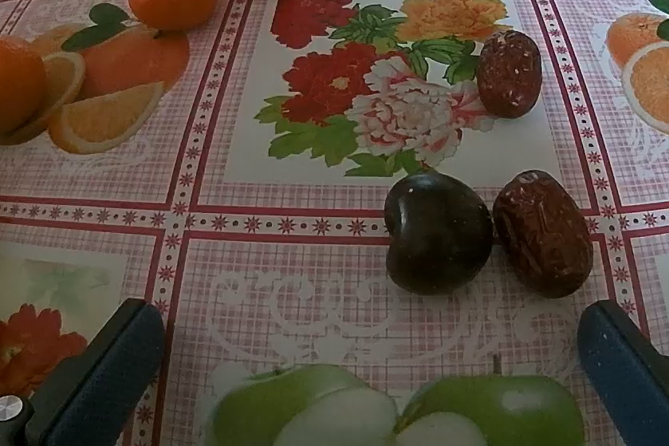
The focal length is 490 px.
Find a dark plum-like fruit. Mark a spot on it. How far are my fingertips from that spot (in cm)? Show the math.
Where the fingertips would meet: pixel (370, 297), depth ≈ 12.9 cm
Dark plum-like fruit: pixel (439, 226), depth ≈ 10.6 cm
Ahead = object depth - fingertip depth = 10.6 - 12.9 = -2.3 cm
Right of the fingertips ≈ 1.5 cm
Down from the fingertips ≈ -2.3 cm
Straight-line distance = sqrt(ahead^2 + right^2 + down^2) = sqrt((-2.3)^2 + 1.5^2 + (-2.3)^2) = 3.6 cm
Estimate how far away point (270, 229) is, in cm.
12.8
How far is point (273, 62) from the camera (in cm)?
16.3
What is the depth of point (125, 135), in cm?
14.6
